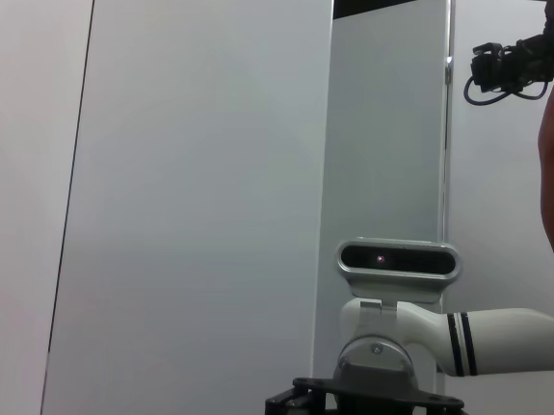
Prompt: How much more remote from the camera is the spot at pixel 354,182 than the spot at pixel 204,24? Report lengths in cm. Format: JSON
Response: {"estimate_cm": 46}

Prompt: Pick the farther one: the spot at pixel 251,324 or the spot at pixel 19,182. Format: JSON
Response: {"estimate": "spot at pixel 251,324"}

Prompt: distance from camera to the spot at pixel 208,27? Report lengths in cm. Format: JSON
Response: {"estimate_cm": 80}

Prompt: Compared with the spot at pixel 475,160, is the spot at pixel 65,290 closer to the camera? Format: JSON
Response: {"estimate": true}

